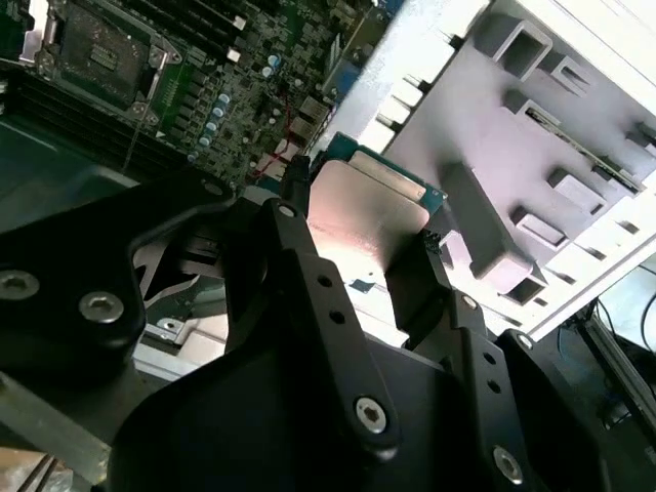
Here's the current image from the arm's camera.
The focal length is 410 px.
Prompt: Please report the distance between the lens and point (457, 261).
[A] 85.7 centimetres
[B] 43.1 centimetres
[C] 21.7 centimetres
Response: [B]

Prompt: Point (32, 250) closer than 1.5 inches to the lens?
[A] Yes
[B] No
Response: [B]

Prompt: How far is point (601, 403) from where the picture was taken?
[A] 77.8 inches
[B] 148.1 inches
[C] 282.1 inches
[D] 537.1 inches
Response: [A]

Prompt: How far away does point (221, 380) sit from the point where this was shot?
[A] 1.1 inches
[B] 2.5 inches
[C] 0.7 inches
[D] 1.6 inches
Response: [B]

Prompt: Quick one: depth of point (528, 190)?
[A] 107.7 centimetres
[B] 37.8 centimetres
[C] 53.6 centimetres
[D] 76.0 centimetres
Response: [B]

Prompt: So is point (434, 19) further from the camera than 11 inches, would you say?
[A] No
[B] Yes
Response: [A]

